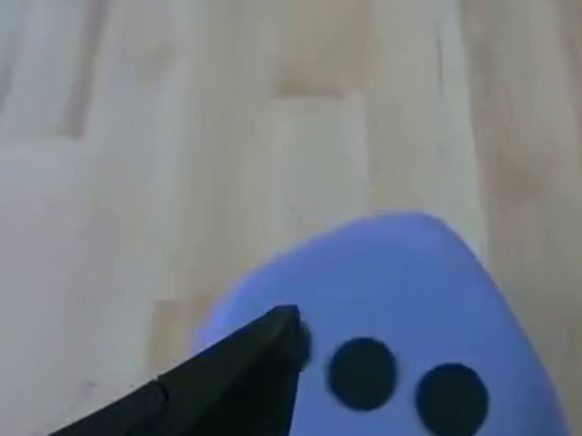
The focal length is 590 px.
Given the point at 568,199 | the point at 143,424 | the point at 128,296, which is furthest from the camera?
the point at 128,296

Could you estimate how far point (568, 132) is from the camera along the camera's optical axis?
0.778 ft

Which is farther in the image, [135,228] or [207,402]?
[135,228]

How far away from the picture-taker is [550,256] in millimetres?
218

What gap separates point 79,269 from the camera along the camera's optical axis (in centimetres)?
26.3

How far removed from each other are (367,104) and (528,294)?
0.110m

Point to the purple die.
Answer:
(396, 374)

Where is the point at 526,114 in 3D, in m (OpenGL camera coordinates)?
(0.102, 0.046, -0.245)

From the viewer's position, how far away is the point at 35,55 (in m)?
0.322

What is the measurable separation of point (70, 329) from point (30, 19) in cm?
17.4

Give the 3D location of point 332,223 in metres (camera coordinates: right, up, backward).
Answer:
(0.018, -0.002, -0.245)

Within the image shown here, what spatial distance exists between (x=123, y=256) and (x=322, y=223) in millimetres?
84

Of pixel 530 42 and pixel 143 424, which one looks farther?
pixel 530 42

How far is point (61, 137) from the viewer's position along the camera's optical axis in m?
0.295

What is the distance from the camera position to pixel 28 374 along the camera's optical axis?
24.9cm

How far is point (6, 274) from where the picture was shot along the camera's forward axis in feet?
0.887

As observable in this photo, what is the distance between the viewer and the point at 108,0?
0.329m

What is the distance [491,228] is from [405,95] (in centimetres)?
7.5
